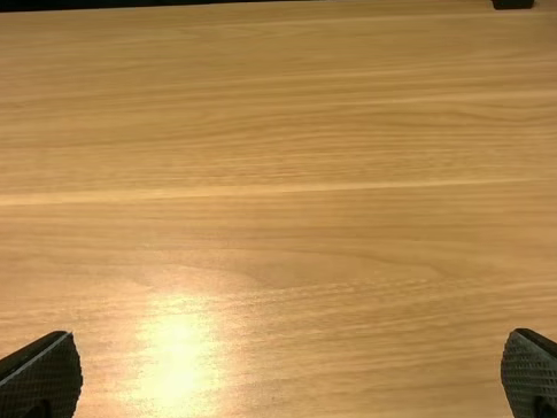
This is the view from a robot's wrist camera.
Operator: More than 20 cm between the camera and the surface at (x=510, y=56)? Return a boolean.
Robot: true
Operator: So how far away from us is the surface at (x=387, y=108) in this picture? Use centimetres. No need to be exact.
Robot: Depth: 38 cm.
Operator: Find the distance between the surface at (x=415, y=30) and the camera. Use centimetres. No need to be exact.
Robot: Its depth is about 49 cm.
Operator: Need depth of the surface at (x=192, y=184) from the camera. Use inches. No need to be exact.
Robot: Estimated at 13 in.
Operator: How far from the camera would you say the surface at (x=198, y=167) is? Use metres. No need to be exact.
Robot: Close to 0.33 m.
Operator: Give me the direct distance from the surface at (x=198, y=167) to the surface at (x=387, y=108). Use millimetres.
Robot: Best guess: 168 mm.
